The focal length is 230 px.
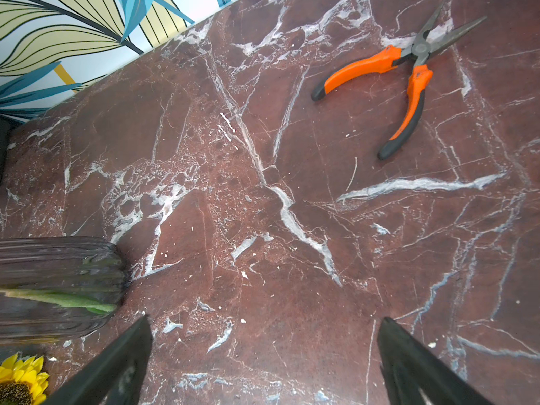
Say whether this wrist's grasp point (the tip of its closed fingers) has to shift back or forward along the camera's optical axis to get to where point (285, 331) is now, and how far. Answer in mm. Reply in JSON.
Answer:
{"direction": "forward", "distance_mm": 116}

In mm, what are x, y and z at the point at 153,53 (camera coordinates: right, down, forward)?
(-197, -234, 372)

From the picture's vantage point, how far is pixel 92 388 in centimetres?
6.3

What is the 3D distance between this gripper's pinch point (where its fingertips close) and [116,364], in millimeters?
53

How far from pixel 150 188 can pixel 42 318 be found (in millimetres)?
161

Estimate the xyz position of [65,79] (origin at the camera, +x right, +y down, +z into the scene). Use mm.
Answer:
(-394, -221, 421)

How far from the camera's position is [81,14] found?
0.344m

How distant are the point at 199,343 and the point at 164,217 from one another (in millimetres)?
142

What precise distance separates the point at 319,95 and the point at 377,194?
0.388 ft

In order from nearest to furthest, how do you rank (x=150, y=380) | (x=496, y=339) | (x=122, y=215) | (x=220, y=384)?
(x=496, y=339) < (x=220, y=384) < (x=150, y=380) < (x=122, y=215)

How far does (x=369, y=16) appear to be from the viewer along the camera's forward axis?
267mm

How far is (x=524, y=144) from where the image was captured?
194 mm

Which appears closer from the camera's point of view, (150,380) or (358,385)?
(358,385)

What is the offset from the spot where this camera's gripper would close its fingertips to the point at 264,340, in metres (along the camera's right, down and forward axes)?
(-0.003, 0.071, 0.119)

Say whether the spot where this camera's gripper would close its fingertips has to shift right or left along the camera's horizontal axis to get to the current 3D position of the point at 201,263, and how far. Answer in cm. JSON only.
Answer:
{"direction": "left", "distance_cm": 7.4}

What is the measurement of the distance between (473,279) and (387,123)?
0.144 m

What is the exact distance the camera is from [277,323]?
0.215m

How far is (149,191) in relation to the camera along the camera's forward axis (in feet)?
0.986

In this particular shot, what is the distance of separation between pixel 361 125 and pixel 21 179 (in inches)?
22.60

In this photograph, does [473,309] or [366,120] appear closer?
[473,309]

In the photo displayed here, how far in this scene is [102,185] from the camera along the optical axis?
33.1 cm

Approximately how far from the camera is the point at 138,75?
36.9 cm

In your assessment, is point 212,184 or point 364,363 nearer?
point 364,363

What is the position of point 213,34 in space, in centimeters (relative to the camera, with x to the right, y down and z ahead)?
(-8.6, -23.6, 33.8)

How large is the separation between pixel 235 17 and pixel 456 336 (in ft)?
1.407

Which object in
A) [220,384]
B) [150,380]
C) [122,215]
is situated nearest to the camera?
[220,384]

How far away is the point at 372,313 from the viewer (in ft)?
0.643
